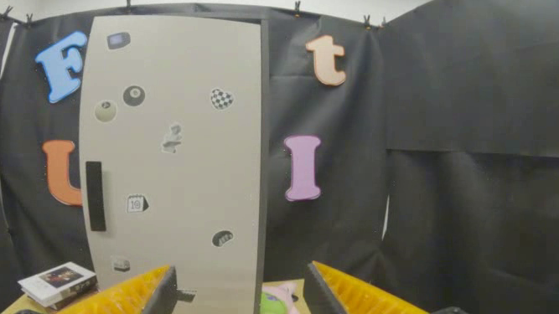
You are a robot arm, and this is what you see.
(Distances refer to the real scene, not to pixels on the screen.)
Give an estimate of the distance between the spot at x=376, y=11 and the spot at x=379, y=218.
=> about 1239 mm
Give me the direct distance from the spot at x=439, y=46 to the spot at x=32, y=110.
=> about 1690 mm
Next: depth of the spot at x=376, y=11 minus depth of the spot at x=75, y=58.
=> about 404 mm
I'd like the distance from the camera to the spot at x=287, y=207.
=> about 1164 mm
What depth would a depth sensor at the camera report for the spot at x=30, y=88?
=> about 767 mm
